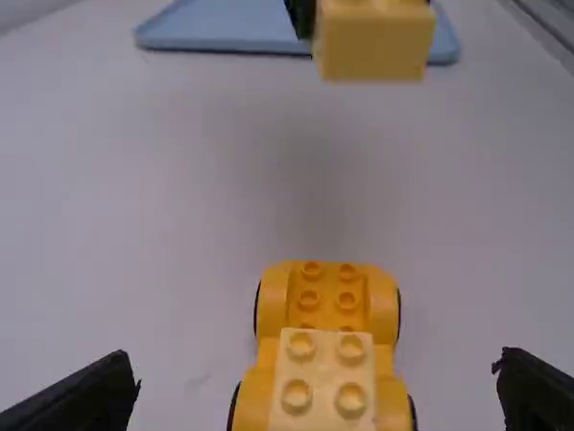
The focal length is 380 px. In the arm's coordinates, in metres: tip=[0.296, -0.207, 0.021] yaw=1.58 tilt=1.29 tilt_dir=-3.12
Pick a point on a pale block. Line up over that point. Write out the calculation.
Pale block: at (323, 402)
Where the gripper would land: (320, 407)
Error right in the picture ≈ 0.001 m
Error up in the picture ≈ 0.001 m
Picture right, in the arm's axes = (cos(yaw), sin(yaw)) = (cos(1.58), sin(1.58)) = (-0.009, 1.000)
Picture up, in the arm's axes = (-sin(yaw), cos(yaw)) = (-1.000, -0.009)
Move = error right * picture right + error up * picture up = 0.001 * (-0.009, 1.000) + 0.001 * (-1.000, -0.009) = (-0.001, 0.001) m
New position = tip + move = (0.296, -0.207) + (-0.001, 0.001) = (0.295, -0.206) m
Length of the move = sqrt((-0.001)^2 + 0.001^2) = 0.001 m
Lined up before moving (within 0.02 m)? 0.001 < 0.02, so yes
